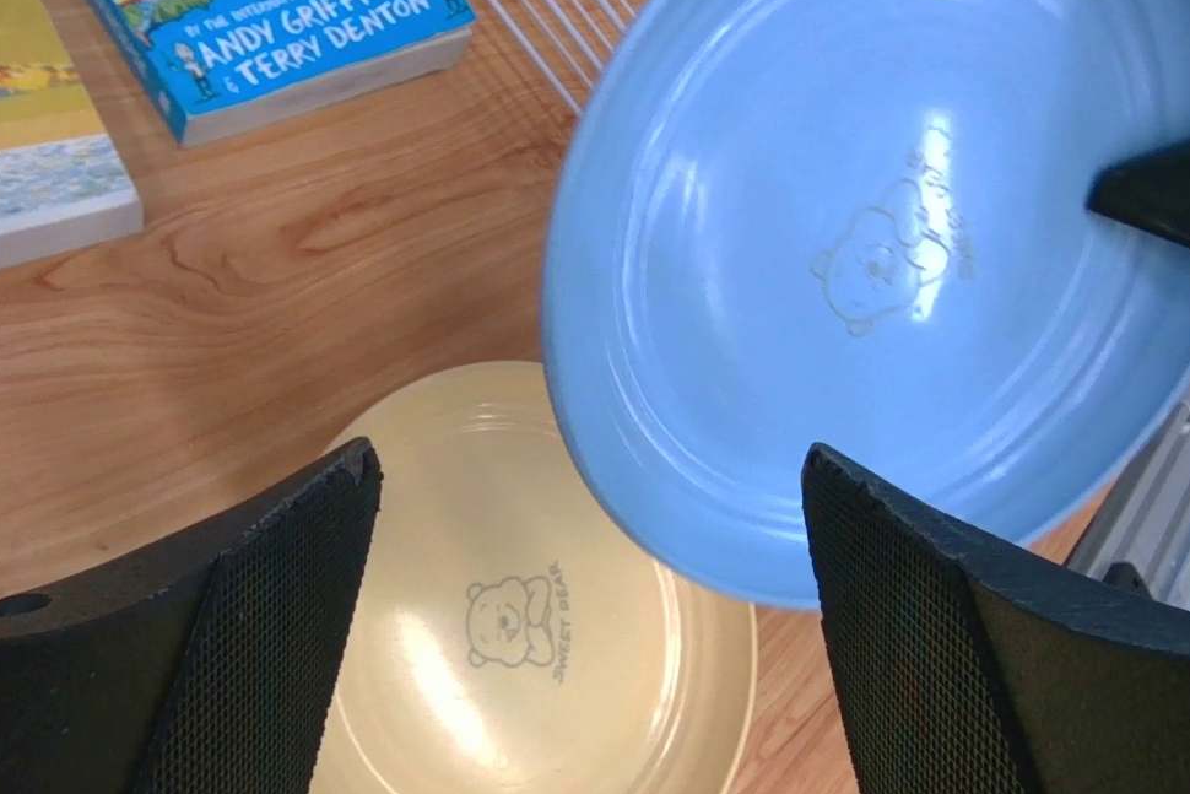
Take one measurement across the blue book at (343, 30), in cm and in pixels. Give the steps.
Physical span ≈ 13.7 cm
Opposite edges: (108, 30), (470, 30)
Apparent span = 470 − 108 = 362 px
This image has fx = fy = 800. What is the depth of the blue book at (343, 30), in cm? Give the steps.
Distance from the camera = focal length × physical span ÷ apparent span = 800 × 13.7 ÷ 362 = 30.3 cm
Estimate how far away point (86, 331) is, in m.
0.262
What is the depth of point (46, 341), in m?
0.255
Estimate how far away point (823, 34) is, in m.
0.175
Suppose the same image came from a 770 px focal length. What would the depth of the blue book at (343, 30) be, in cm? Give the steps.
Distance from the camera = focal length × physical span ÷ apparent span = 770 × 13.7 ÷ 362 = 29.1 cm
